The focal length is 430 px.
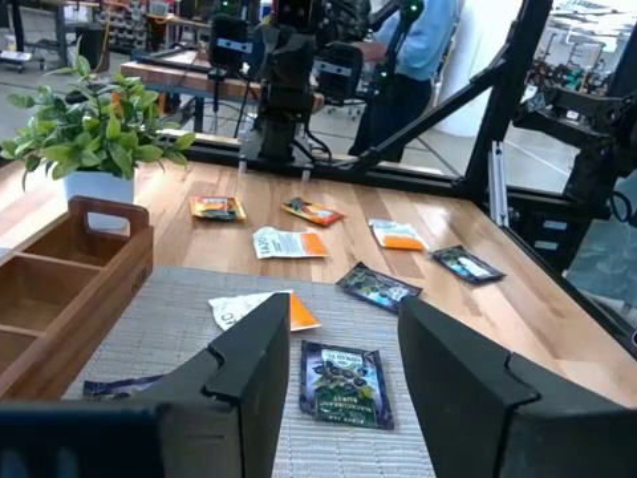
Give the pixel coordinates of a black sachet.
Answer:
(347,383)

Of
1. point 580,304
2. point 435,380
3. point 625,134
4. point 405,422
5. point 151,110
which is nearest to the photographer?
point 435,380

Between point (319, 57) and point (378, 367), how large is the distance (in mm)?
388

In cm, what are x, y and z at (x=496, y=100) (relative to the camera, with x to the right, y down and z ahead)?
(29.4, -22.9, 71.1)

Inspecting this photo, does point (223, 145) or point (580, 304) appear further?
point (223, 145)

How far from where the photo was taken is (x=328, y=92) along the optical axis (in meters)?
0.552

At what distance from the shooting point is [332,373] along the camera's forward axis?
0.323 meters

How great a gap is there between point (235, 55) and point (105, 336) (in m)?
0.386

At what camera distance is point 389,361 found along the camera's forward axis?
0.350 meters

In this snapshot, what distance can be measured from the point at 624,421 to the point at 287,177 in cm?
70.7

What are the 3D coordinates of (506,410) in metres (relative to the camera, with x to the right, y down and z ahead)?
(0.026, 0.024, 0.060)

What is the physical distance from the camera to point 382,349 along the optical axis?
1.186 ft

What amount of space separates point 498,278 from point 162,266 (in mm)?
388

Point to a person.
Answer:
(420, 53)

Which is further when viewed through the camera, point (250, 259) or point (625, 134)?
point (625, 134)

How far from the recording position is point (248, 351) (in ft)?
0.242

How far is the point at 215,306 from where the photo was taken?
14.82 inches

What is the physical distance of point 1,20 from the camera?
3.730m

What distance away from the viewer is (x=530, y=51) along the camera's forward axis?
0.679 m
